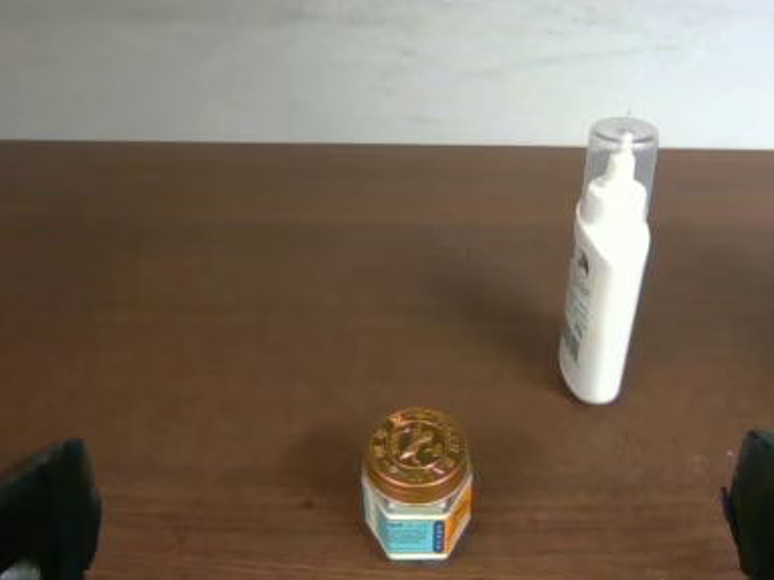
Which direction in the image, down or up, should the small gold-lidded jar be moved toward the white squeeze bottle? up
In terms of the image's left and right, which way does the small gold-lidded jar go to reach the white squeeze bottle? right
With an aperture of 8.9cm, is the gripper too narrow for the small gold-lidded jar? no
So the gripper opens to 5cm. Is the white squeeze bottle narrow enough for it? yes
